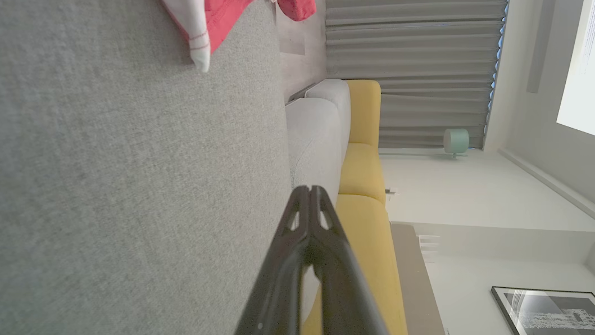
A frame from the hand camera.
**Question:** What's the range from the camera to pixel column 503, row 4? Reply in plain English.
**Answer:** Roughly 2.99 metres.

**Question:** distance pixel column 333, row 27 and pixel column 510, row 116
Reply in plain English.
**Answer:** I get 2.51 metres.

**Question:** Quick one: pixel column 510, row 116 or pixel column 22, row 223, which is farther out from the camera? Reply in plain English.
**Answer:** Pixel column 510, row 116 is deeper.

